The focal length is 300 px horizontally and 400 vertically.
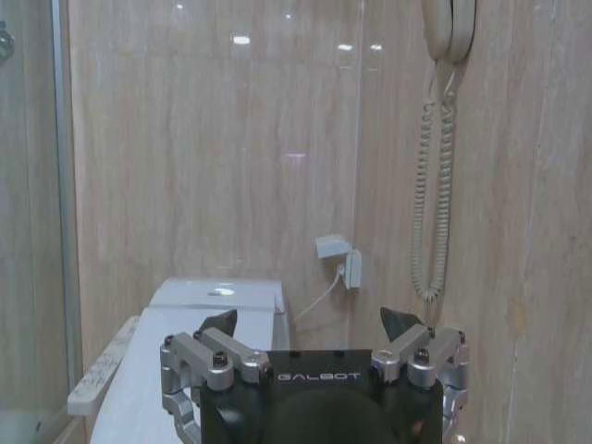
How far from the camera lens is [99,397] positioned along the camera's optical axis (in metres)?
0.71

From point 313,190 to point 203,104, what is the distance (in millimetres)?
481

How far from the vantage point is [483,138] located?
452mm

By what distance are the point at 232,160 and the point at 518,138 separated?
938 millimetres

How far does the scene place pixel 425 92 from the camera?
647 millimetres

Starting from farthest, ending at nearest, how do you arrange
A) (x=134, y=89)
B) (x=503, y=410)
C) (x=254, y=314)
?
1. (x=134, y=89)
2. (x=254, y=314)
3. (x=503, y=410)

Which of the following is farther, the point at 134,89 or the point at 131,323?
the point at 134,89

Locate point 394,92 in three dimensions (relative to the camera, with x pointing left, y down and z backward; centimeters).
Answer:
(-26.3, -28.4, -82.2)

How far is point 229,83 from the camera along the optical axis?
44.22 inches

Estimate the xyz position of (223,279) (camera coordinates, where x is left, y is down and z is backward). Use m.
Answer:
(0.301, 0.151, -1.186)

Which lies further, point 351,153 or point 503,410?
point 351,153

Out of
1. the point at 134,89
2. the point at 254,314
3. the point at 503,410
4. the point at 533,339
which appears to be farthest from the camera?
the point at 134,89

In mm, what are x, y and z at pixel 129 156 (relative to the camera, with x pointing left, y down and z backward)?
(643, -206, -1128)

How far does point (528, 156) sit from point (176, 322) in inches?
32.98

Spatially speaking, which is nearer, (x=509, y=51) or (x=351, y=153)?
(x=509, y=51)

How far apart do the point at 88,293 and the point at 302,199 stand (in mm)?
890

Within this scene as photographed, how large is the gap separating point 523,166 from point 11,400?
1451mm

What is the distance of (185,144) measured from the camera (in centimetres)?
113.1

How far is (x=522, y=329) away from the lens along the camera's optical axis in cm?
36.9

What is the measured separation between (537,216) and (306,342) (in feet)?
3.18

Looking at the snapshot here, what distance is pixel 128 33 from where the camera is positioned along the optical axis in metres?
1.12

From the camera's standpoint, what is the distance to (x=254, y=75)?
1130 mm

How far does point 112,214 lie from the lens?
114.5 centimetres
